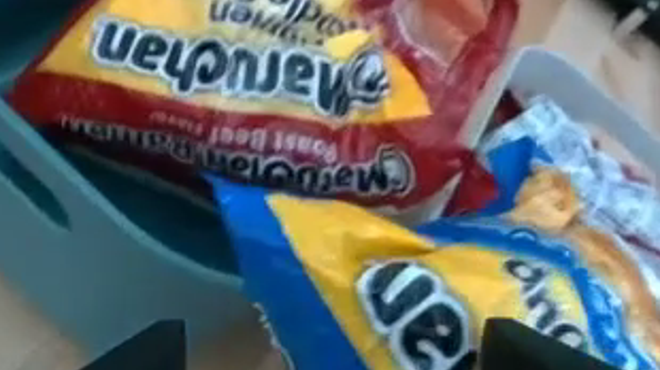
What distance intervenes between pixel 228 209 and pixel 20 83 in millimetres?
120

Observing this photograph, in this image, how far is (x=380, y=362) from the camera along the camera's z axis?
0.340ft

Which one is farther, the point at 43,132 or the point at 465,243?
the point at 43,132

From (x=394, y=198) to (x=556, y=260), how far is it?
7.2 cm

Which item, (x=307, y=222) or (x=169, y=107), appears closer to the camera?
(x=307, y=222)

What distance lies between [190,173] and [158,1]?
0.164 feet

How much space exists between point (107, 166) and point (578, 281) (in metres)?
0.15

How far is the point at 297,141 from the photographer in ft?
0.62

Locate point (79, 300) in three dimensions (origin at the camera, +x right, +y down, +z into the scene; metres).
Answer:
(-0.065, 0.030, 0.173)

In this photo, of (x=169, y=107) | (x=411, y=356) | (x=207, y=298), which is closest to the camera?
(x=411, y=356)

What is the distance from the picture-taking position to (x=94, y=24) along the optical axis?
0.20 m

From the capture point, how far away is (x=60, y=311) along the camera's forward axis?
0.605ft

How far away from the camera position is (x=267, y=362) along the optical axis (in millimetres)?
230

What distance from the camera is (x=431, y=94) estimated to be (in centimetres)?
21.3

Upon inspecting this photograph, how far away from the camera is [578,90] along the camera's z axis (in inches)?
11.42

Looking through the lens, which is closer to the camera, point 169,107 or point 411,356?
point 411,356

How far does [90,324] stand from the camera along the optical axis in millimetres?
179

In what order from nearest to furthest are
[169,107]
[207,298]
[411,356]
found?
[411,356], [207,298], [169,107]

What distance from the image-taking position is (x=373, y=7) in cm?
20.9

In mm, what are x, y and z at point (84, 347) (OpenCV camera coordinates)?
(-72, 48, 194)

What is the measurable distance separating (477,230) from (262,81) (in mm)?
83

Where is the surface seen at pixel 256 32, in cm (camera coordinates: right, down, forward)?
(-2.1, -4.1, 19.2)
